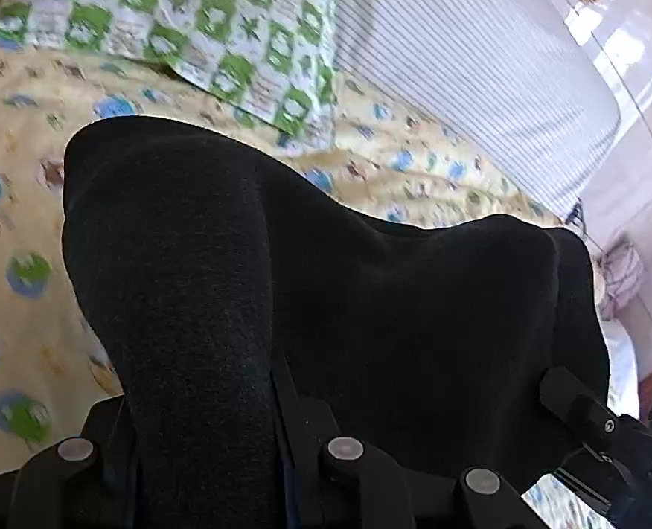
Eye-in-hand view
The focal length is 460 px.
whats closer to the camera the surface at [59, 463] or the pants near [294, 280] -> the surface at [59, 463]
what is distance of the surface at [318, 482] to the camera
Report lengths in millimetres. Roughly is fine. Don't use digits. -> seventy-six millimetres
